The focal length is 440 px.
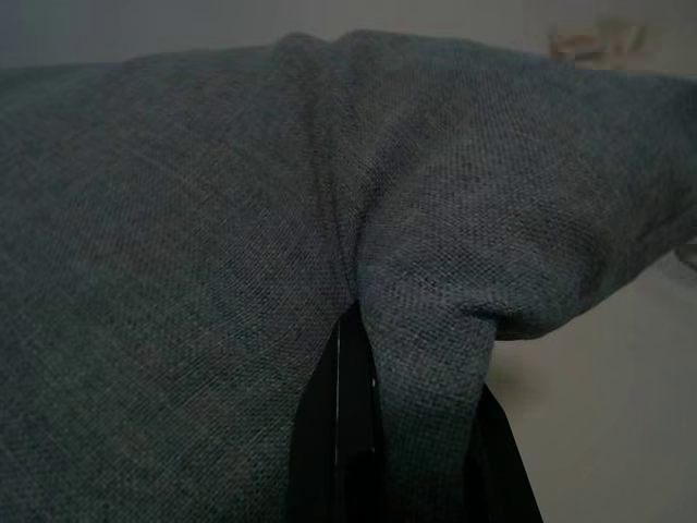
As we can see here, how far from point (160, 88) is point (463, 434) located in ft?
0.415

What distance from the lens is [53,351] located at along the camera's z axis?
86 mm

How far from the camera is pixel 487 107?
10.5cm

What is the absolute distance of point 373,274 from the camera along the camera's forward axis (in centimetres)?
8.5

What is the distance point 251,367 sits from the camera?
87 mm

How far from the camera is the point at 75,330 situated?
87mm

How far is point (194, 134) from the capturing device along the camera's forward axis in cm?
11.8

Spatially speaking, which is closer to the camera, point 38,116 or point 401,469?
point 401,469

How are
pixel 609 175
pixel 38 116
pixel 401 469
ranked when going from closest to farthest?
pixel 401 469 < pixel 609 175 < pixel 38 116

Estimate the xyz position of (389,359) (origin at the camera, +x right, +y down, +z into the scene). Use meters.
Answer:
(0.007, 0.017, 0.071)

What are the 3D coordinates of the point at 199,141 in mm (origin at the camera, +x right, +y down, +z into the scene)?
(-39, -30, 116)

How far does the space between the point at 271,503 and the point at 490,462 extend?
4.1 cm

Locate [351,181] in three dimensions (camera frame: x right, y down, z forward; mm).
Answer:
(1, -18, 106)

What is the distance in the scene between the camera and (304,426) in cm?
6.9

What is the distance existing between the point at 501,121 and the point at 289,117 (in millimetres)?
58

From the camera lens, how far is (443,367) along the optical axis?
2.65 inches

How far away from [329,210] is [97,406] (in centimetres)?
6.5

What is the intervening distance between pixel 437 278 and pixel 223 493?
0.174 feet

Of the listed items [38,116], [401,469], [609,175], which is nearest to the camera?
[401,469]

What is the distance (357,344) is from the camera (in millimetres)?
82

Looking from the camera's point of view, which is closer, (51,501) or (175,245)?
(51,501)

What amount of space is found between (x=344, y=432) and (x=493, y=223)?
4.5 cm
